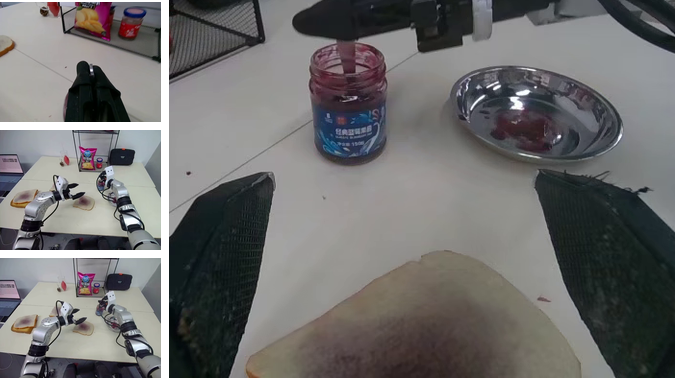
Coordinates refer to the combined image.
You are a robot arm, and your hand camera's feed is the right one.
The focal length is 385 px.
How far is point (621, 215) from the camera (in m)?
0.070
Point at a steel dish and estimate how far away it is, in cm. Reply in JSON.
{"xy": [537, 112], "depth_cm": 34.5}
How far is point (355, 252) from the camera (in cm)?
23.5
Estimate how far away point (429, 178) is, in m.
0.286
